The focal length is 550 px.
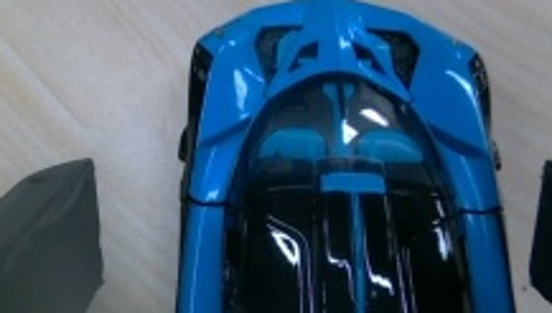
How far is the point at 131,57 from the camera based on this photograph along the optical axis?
0.152 metres

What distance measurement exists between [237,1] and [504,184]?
89 mm

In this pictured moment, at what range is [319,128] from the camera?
92 millimetres

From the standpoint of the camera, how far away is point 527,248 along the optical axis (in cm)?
13.0

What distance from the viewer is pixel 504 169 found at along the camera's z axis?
0.456 ft

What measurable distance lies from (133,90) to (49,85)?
23 mm

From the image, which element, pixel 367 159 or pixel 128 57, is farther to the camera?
pixel 128 57

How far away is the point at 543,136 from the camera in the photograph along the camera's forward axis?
0.143 metres

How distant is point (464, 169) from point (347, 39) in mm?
30

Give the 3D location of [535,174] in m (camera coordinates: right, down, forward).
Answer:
(0.065, 0.004, 0.139)

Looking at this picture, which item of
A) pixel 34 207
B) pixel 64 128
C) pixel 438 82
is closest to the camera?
pixel 34 207

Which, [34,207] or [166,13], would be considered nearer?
[34,207]

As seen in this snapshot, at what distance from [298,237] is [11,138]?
3.61 inches

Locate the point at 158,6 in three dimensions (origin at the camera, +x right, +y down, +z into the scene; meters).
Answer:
(-0.034, -0.044, 0.161)

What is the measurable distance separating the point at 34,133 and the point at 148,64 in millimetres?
35

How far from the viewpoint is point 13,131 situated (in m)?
0.141

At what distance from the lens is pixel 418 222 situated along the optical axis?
0.282ft

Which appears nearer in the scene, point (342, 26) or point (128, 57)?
point (342, 26)

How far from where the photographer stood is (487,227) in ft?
0.287

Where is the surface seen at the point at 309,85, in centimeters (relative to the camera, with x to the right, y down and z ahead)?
(0.6, -1.2, 9.4)

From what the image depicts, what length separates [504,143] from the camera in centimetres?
14.2

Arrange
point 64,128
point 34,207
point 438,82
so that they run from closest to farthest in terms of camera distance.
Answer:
point 34,207 → point 438,82 → point 64,128

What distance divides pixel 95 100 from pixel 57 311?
81 millimetres
